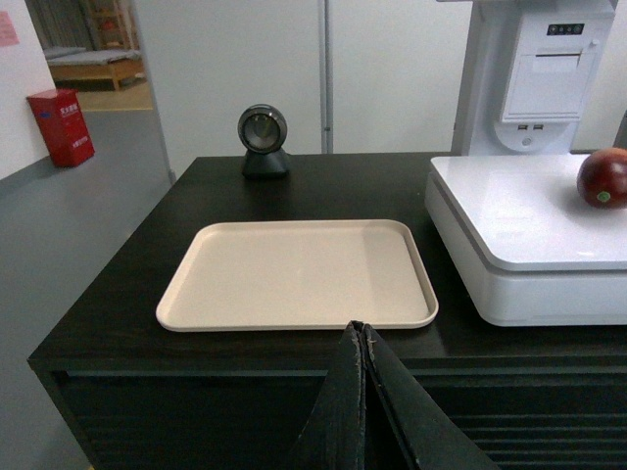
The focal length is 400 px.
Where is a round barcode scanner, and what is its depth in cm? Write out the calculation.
Pixel: (262, 126)
Opposite edges: (261, 104), (265, 178)
Apparent size = sqrt((265 - 261)**2 + (178 - 104)**2) = 74 px
Physical size ~ 13.3 cm
Distance from the camera = focal length * physical size / apparent size = 400 * 13.3 / 74 = 71.9 cm
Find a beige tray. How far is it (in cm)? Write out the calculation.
Pixel: (312, 274)
Opposite edges: (174, 277), (425, 273)
Apparent size = sqrt((425 - 174)**2 + (277 - 273)**2) = 251 px
Physical size ~ 30.0 cm
Distance from the camera = focal length * physical size / apparent size = 400 * 30.0 / 251 = 47.8 cm
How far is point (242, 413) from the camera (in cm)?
41.1
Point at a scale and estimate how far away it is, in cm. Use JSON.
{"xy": [536, 279], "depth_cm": 35.4}
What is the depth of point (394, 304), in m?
0.432
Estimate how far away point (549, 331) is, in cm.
39.3
